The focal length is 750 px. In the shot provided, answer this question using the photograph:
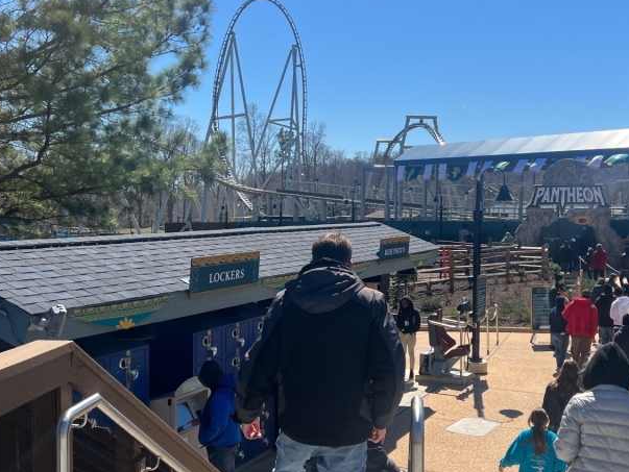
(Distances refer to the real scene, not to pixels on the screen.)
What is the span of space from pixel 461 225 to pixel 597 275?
45.2ft

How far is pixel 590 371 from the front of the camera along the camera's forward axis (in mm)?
3763

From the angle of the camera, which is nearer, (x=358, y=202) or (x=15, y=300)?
(x=15, y=300)

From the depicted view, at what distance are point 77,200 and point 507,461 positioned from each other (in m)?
8.37

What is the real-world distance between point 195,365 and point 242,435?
90 centimetres

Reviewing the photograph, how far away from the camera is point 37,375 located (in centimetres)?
252

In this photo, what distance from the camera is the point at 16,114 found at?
1133 cm

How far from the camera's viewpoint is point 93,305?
5625 mm

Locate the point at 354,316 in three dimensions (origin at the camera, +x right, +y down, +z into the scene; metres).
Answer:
(0.16, 0.32, 3.00)

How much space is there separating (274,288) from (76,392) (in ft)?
16.6

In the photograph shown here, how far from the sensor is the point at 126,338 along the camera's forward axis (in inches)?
270

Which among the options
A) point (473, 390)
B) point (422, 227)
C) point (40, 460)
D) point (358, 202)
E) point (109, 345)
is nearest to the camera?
point (40, 460)

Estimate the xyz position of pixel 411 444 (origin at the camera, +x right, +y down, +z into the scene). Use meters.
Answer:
(0.27, 0.58, 2.06)

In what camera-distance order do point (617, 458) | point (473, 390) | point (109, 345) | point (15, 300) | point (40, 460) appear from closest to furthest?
1. point (40, 460)
2. point (617, 458)
3. point (15, 300)
4. point (109, 345)
5. point (473, 390)

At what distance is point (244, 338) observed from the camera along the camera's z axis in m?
8.06

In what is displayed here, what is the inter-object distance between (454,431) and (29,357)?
277 inches

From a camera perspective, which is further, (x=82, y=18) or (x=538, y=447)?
(x=82, y=18)

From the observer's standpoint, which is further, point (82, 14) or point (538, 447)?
point (82, 14)

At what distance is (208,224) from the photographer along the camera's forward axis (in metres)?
33.0

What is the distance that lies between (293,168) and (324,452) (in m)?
52.6

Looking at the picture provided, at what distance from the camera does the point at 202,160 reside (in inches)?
512

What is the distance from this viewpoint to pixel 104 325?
584 centimetres

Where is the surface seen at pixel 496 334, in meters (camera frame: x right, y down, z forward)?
(3.87, 2.11, 15.70)
